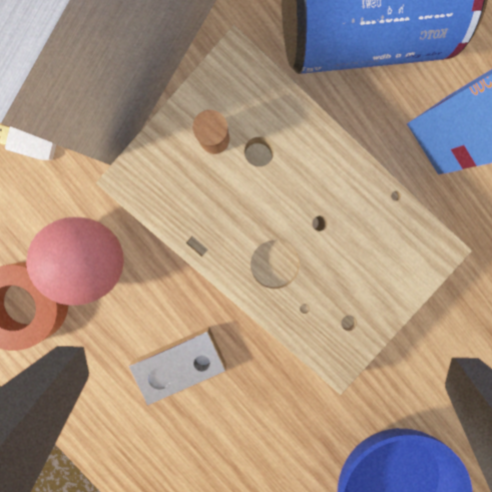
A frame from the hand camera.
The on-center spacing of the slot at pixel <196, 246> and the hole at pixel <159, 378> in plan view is 0.101 m.
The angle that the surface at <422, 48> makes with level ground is 72 deg.
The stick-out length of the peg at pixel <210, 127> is 0.033 m.
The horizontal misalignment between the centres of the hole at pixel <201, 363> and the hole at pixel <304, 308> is 0.083 m.
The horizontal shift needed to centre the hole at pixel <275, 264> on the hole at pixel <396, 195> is 0.092 m.
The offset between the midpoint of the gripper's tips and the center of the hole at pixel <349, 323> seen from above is 0.072 m.
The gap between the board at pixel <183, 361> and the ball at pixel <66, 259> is 0.054 m.
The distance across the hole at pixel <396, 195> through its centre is 0.007 m.
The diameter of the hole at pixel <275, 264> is 0.033 m.
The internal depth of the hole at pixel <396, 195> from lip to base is 0.006 m.
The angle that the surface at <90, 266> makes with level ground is 37 deg.
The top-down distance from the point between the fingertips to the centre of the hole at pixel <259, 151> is 0.081 m.
